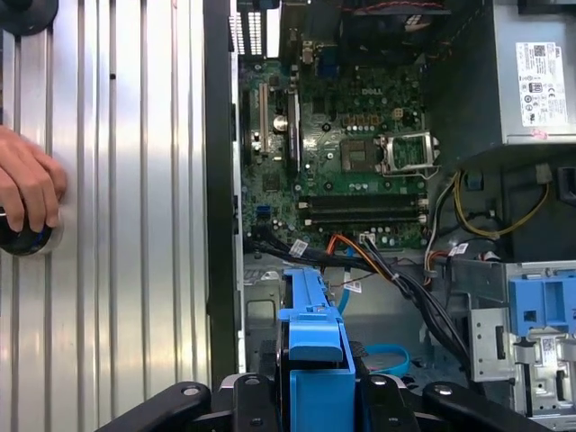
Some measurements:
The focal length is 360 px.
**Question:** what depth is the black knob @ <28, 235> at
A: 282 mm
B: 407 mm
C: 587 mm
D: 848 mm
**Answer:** B

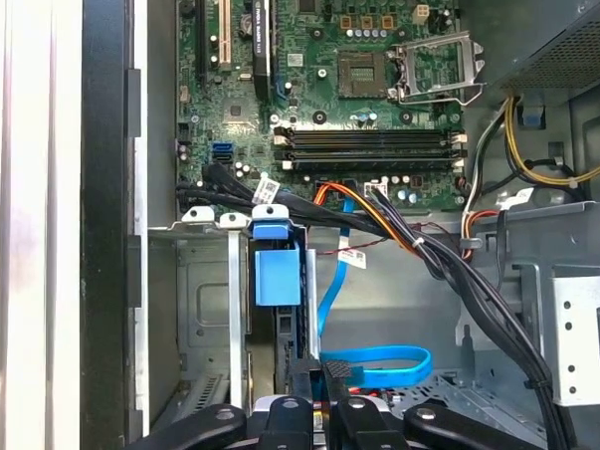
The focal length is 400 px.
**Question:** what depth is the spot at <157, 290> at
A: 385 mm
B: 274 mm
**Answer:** B

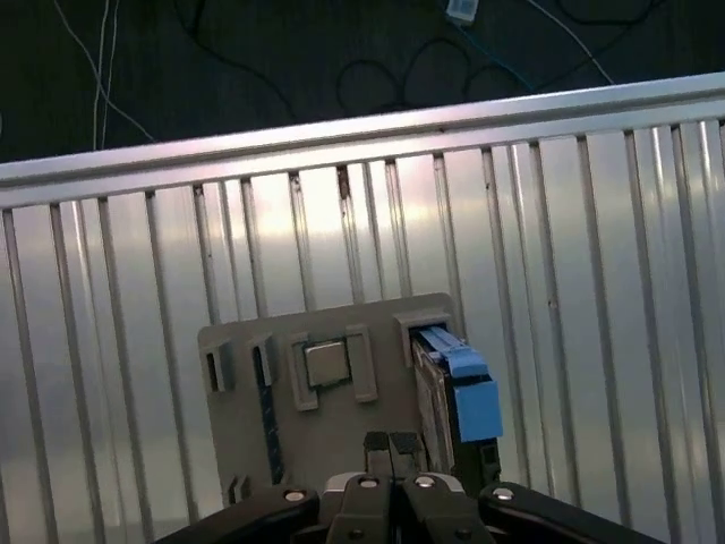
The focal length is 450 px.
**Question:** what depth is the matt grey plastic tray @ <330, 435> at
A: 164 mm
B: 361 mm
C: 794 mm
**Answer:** B

